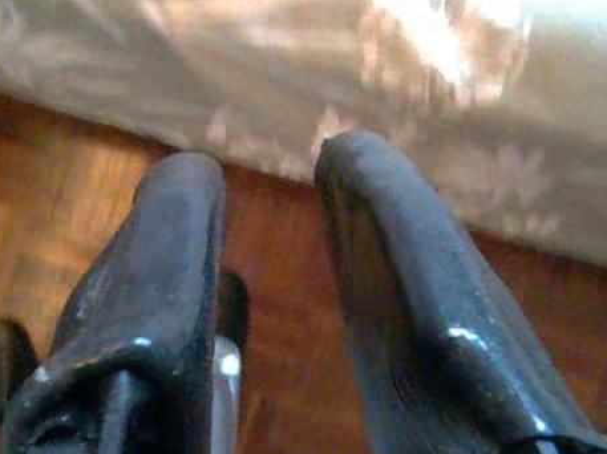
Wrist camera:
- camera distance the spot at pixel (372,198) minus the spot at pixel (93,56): -0.29 metres.
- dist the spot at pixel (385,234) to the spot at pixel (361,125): 0.30 metres.
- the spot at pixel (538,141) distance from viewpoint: 0.33 metres.
